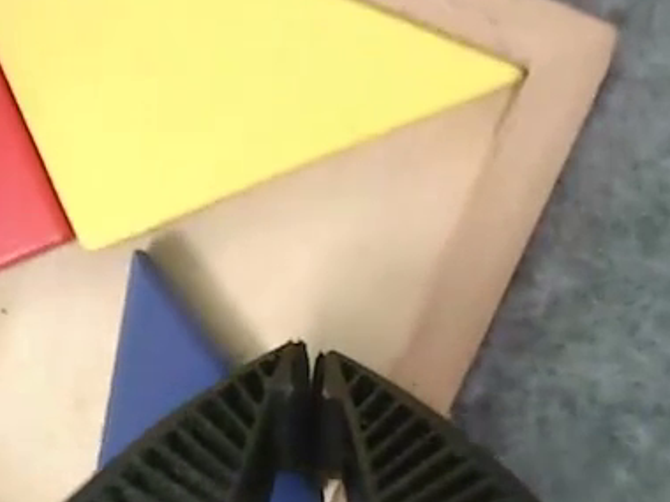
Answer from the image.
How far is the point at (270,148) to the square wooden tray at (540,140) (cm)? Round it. 4
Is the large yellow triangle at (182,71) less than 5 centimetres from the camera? No.
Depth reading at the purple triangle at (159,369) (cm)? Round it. 12
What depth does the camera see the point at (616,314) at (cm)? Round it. 12
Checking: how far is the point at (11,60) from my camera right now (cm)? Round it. 12
